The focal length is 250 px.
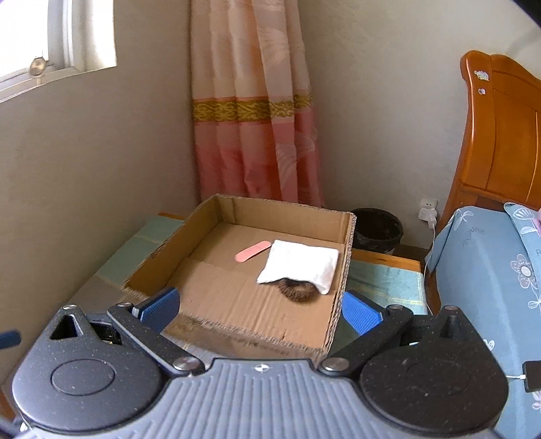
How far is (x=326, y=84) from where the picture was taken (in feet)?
2.854

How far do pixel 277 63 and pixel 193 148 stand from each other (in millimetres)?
350

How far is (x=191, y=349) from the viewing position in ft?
0.913

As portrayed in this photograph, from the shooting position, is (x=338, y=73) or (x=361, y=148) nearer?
(x=338, y=73)

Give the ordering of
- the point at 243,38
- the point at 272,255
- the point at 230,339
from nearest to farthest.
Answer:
1. the point at 230,339
2. the point at 272,255
3. the point at 243,38

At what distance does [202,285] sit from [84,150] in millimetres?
330

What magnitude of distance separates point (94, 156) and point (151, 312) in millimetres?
433

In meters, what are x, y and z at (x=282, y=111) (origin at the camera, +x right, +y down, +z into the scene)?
(0.033, -0.293, 0.642)

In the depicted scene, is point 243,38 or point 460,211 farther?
point 460,211

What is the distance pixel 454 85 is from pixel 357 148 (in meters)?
0.520

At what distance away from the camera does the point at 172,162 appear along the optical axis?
63.2cm

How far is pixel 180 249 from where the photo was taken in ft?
1.241

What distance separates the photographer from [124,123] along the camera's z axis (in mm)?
442

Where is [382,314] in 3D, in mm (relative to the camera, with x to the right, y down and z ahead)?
(47, 39, 93)

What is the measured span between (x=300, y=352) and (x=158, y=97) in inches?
23.95

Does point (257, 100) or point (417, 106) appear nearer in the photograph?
point (257, 100)

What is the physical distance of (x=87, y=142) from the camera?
362 mm

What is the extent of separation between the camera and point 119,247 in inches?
18.57

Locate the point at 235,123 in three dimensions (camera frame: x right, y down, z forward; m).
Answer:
(-0.093, -0.261, 0.650)

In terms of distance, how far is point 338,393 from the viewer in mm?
43

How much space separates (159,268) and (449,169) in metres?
1.107

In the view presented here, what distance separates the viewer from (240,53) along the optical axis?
54.5cm

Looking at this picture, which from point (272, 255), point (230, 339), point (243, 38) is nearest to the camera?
point (230, 339)
